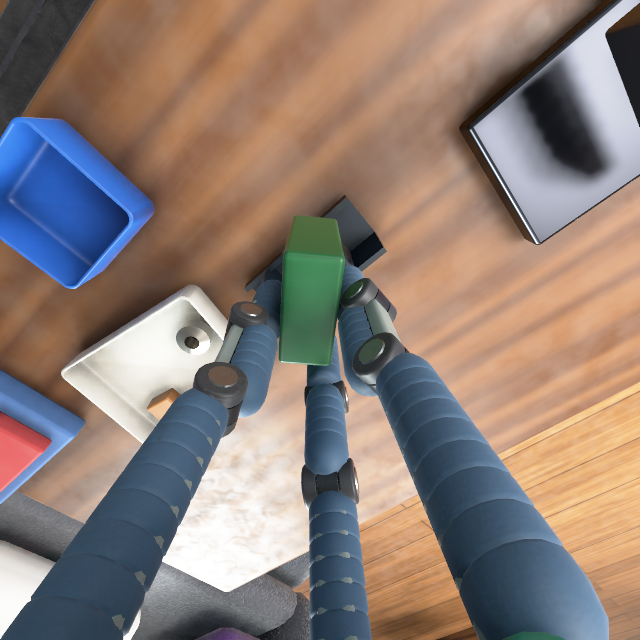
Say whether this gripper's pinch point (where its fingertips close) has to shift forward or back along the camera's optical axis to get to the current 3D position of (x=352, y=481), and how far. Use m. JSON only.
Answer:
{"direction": "back", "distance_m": 0.053}

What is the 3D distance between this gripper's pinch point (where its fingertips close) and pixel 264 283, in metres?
0.029

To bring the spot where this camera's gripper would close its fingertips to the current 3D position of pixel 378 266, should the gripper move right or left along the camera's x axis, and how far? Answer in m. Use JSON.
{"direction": "right", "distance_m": 0.062}

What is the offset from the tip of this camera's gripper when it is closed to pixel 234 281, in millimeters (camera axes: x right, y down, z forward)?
(-86, -39, 192)

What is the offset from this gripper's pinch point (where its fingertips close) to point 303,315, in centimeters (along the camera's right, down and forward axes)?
(-0.3, 0.0, -3.5)

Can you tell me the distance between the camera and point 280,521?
558 millimetres

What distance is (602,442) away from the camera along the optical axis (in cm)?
155.1

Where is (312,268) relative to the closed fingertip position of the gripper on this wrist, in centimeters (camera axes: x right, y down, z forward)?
(0.0, -1.7, -4.4)

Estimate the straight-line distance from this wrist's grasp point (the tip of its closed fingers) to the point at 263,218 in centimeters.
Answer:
19.4

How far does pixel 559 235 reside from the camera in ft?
1.115

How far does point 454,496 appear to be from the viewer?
0.053 m

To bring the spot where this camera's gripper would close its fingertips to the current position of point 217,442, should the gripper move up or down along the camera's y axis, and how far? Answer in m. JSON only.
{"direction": "down", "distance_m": 0.032}

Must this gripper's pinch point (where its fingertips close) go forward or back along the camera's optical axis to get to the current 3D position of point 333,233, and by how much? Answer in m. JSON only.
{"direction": "back", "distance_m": 0.020}

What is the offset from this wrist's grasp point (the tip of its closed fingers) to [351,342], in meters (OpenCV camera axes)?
(0.013, 0.008, -0.059)

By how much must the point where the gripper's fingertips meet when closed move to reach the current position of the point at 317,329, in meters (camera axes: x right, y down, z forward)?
(0.002, 0.005, -0.032)

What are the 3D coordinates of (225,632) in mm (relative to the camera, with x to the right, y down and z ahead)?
(-294, 971, 1079)

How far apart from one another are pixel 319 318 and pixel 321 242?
0.029 meters

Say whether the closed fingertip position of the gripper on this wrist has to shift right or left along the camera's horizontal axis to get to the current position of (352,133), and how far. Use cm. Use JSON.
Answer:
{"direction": "right", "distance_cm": 3.0}
